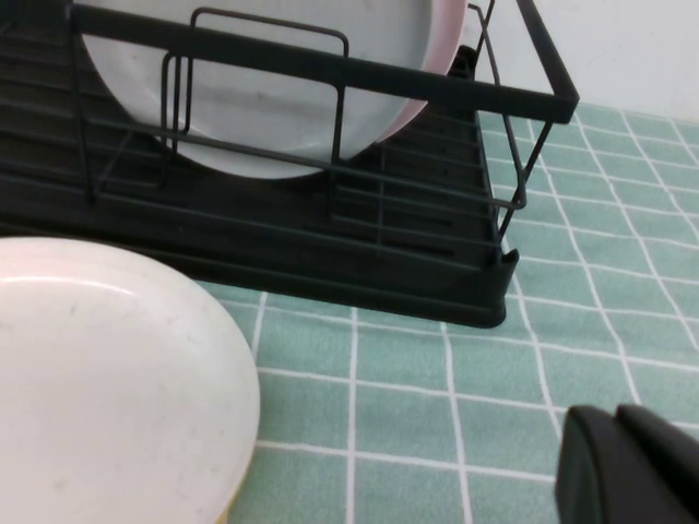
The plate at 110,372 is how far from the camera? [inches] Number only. 10.5
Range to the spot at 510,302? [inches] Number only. 13.5
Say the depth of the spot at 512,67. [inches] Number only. 21.0
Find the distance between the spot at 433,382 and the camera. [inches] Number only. 11.6
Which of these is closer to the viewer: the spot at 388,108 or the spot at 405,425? spot at 405,425
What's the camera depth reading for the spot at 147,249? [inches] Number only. 12.5
